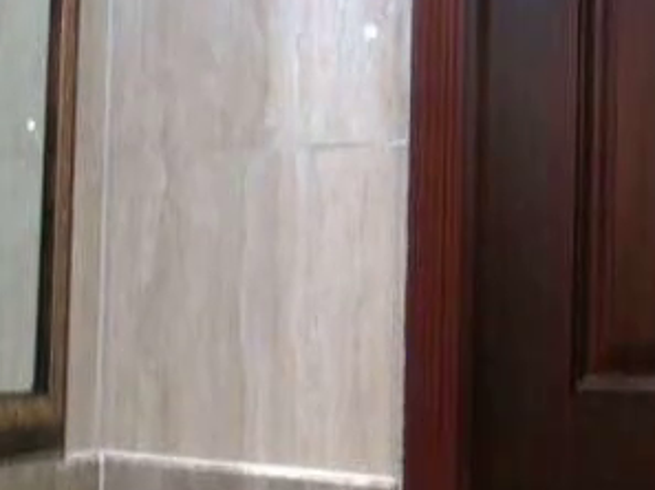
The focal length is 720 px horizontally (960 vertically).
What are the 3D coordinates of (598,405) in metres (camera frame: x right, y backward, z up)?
(0.322, -0.833, -0.142)

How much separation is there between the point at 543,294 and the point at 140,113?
519mm

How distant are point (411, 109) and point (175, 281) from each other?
31.9 centimetres

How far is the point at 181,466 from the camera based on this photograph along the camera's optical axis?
33.16 inches

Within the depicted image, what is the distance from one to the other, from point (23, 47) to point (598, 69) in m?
0.73

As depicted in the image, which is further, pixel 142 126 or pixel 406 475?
pixel 142 126

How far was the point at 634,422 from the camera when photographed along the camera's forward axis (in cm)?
82.3

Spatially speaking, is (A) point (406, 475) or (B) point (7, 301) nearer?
(A) point (406, 475)

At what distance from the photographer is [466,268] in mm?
797

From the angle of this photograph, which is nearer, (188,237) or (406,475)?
(406,475)

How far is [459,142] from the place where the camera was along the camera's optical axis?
800mm

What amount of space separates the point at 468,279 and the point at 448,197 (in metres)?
0.07

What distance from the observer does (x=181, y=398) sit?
86.1 centimetres

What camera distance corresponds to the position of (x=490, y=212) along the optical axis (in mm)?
885

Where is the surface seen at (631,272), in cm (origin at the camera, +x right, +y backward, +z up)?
(36.0, -84.2, -2.5)

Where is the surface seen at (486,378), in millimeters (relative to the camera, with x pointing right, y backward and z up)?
(194, -863, -122)

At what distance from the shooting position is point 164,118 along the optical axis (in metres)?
0.90

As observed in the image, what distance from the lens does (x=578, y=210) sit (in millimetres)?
863

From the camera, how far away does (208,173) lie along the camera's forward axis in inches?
34.83

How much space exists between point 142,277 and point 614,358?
57.1 cm

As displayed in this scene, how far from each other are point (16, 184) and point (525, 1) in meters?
0.67
